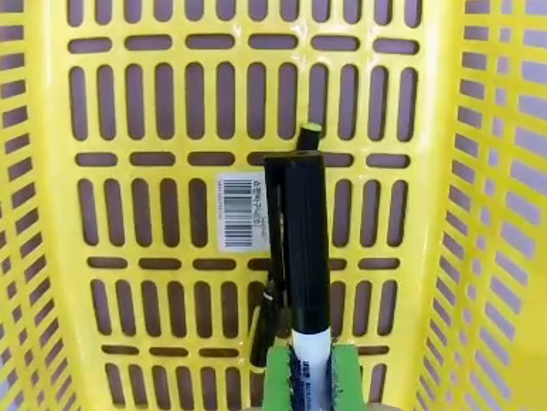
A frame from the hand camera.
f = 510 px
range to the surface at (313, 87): 9 in
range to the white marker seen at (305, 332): 5 in
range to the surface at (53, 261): 9 in
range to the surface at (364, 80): 9 in
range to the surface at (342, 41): 9 in
